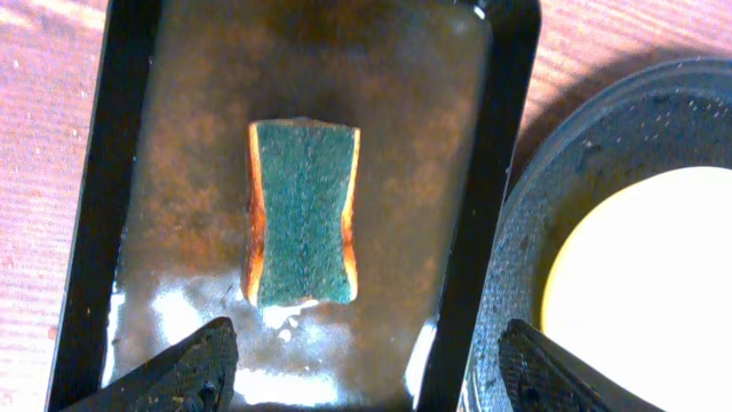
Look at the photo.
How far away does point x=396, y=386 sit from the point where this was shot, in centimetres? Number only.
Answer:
22.7
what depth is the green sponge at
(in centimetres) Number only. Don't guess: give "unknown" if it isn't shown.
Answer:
17.3
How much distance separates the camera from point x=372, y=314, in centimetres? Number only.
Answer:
21.8
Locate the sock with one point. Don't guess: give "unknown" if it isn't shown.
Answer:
unknown
